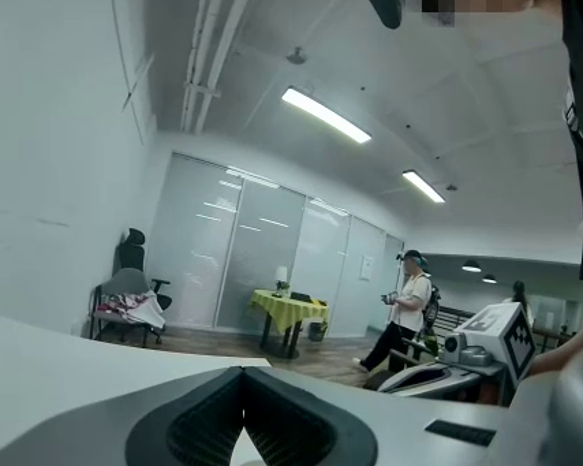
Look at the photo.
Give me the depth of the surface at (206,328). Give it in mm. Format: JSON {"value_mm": 2430}
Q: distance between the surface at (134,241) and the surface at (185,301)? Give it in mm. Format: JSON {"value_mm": 1026}
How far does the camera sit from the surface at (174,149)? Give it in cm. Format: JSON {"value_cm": 240.0}
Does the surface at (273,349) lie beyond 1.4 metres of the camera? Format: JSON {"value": true}
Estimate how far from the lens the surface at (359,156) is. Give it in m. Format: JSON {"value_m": 3.906}
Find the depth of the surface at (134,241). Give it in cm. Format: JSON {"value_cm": 183.9}
